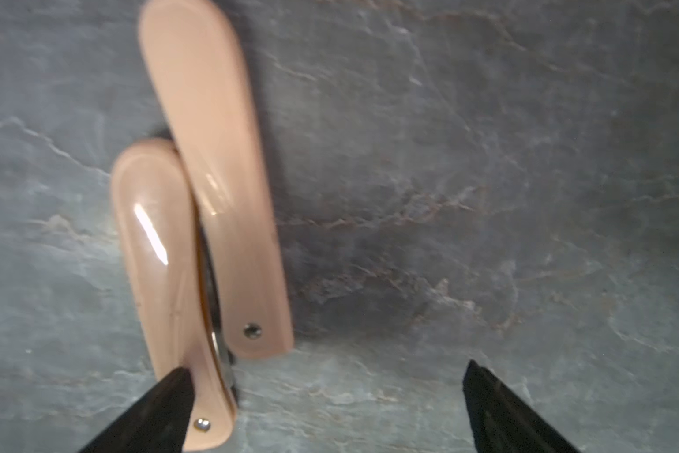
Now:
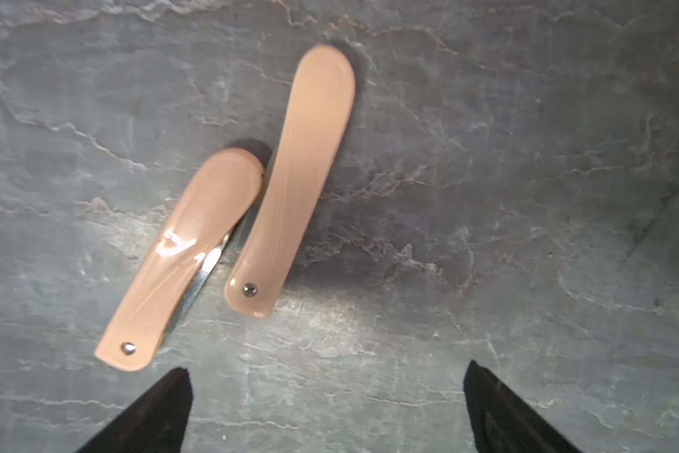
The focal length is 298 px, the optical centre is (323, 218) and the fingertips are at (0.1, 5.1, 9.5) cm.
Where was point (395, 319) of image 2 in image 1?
[422, 363]
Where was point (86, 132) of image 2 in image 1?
[38, 130]
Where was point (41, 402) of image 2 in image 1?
out of view
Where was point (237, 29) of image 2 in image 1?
[245, 1]
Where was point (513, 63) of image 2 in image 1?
[591, 65]
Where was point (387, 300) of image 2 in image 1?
[414, 341]
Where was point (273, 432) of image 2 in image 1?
out of view
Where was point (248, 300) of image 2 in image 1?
[250, 342]
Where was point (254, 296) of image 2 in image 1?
[259, 338]
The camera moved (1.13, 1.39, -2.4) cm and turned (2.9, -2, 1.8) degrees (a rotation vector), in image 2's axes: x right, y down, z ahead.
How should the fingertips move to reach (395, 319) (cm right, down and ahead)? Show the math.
In image 1: (422, 363)
Lens distortion: small
Without the rotation = (422, 363) rotated by (-2.9, 2, -1.8) degrees = (441, 381)
Shift in y = 381 − 319 = 62 px
Pixels from centre = 381 − 218 = 163 px
Depth = (focal length × move down − pixels from centre × move ahead) ÷ shift = (298 × 1.39 − 163 × (-2.4)) ÷ 62 = (414.22 − (-391.2)) ÷ 62 = 805.42 ÷ 62 = 13.0 cm
Right of the camera ≈ 3.2 cm
Down from the camera ≈ 4.1 cm
Offset = (right, down, depth) − fingertips = (3.2, 4.1, 13.0) − (0.1, 5.1, 9.5) = (3.1, -1.0, 3.5) cm
Between the fingers? no
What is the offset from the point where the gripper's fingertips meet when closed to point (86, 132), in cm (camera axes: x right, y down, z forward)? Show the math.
In image 1: (38, 130)
Lens distortion: small
Without the rotation = (38, 130) rotated by (-2.9, 2, -1.8) degrees = (58, 157)
Shift in x = 58 − 86 = -28 px
Pixels from centre = 58 − 323 = -265 px
Depth = (focal length × move right − pixels from centre × move ahead) ÷ shift = (298 × 1.13 − (-265) × (-2.4)) ÷ (-28) = (336.74 − 636) ÷ (-28) = -299.26 ÷ (-28) = 10.7 cm
Right of the camera ≈ -8.6 cm
Down from the camera ≈ -2.9 cm
Offset = (right, down, depth) − fingertips = (-8.6, -2.9, 10.7) − (0.1, 5.1, 9.5) = (-8.7, -8.0, 1.2) cm
Between the fingers? no
